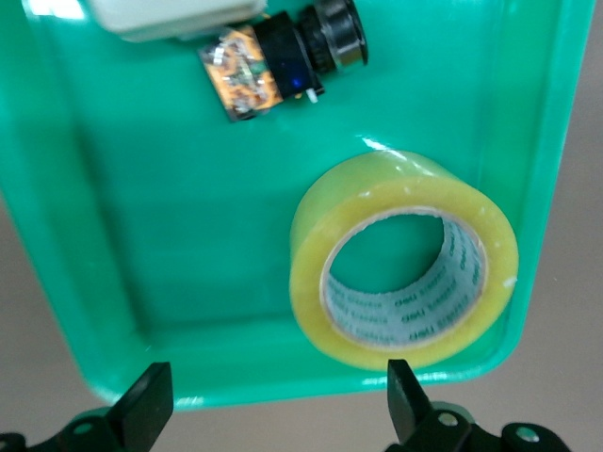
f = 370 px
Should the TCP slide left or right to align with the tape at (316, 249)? With the gripper as reference, the tape at (316, 249) sits to the right.
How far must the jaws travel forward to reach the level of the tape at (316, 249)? Ignoring sideways offset, the tape at (316, 249) is ahead of the fingertips along the approach axis by 5mm.
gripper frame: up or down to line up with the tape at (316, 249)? For pointing at the tape at (316, 249), the required vertical shift in the end effector's frame is up.
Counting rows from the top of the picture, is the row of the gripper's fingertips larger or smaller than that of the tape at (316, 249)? The row number is larger for the gripper's fingertips.
